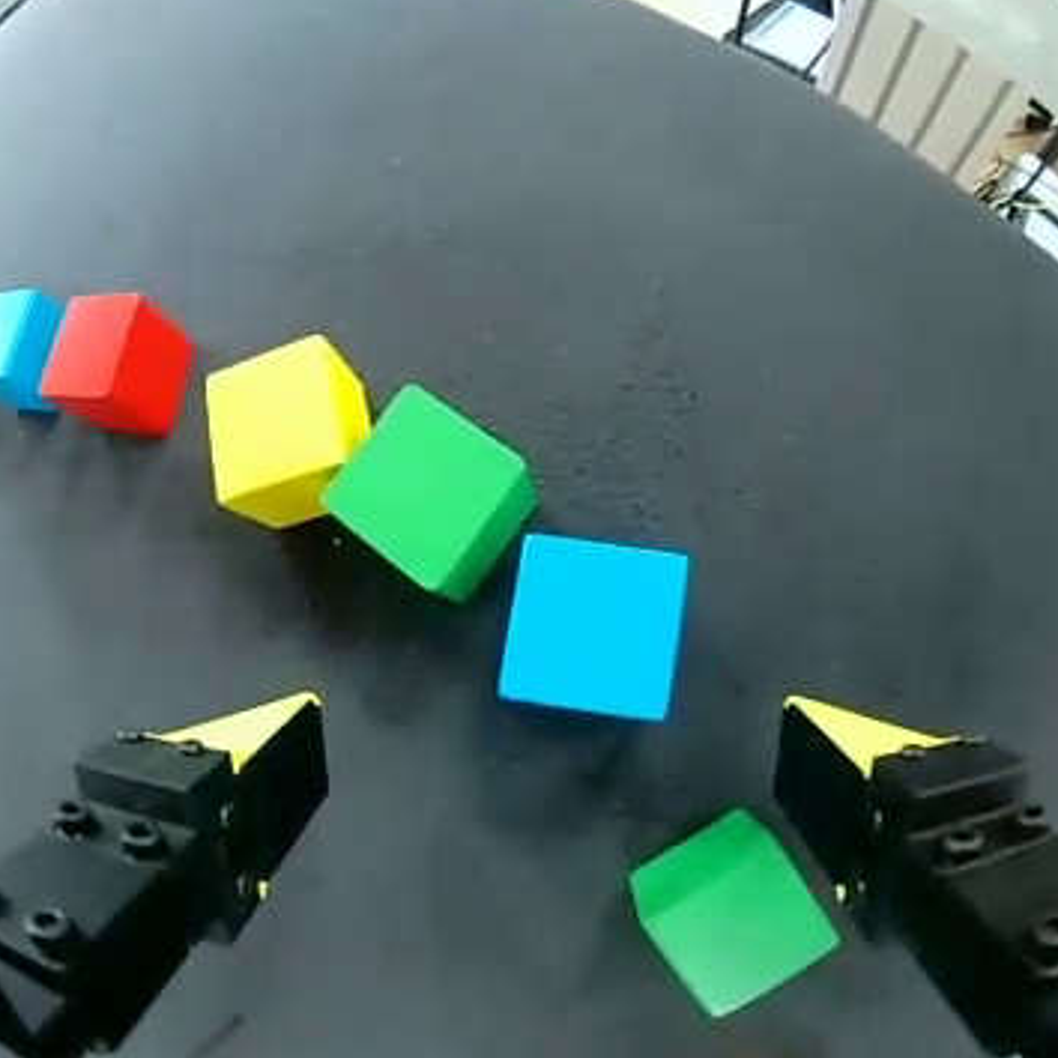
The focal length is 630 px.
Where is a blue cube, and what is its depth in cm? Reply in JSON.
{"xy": [596, 605], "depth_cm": 11.0}
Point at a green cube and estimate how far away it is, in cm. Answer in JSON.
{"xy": [437, 494], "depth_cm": 11.6}
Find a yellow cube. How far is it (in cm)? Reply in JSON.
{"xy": [291, 419], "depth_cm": 12.0}
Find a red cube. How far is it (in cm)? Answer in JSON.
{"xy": [118, 366], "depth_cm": 12.8}
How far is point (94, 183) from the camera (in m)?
0.189
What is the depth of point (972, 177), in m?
0.392
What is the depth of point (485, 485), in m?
0.116
